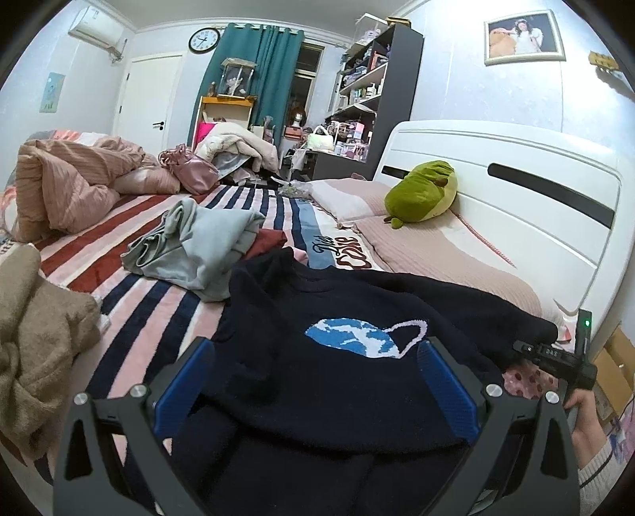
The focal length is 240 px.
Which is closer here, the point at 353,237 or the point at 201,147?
the point at 353,237

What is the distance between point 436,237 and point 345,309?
458 mm

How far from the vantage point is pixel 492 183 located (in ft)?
2.22

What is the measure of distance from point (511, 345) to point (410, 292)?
0.22 metres

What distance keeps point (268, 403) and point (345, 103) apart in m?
2.54

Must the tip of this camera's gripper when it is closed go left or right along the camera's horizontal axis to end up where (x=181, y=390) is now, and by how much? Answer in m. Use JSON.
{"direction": "left", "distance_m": 0.051}

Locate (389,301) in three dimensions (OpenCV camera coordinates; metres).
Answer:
(0.127, 0.057, 0.407)

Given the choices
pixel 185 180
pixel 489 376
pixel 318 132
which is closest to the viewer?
pixel 489 376

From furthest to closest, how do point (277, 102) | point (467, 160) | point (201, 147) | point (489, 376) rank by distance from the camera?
point (277, 102), point (201, 147), point (467, 160), point (489, 376)

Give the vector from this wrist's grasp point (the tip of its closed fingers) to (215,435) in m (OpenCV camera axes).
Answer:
(-0.083, 0.105, 0.025)

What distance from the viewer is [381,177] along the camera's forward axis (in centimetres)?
143.9

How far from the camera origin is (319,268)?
0.56 meters

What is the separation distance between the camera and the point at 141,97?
190.0 centimetres

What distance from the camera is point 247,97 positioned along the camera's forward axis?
2167 mm

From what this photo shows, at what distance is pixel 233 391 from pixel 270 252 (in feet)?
0.85

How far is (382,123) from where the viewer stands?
138.4cm

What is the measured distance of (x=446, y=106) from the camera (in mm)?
1030

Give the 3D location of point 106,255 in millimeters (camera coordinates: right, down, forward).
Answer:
(-456, -28, 386)

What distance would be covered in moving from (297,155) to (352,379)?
1.97 metres

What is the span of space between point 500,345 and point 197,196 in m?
1.13

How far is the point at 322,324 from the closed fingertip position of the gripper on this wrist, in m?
0.23

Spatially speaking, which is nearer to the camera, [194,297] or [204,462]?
[204,462]

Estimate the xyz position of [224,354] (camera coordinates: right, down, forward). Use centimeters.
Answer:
(-9.9, 9.3, 23.9)

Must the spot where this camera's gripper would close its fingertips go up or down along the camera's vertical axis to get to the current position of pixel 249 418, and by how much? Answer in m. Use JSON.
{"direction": "down", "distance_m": 0.094}

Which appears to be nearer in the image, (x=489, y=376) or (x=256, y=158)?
(x=489, y=376)

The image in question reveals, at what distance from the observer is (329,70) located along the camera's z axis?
2.34 metres

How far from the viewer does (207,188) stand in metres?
1.00
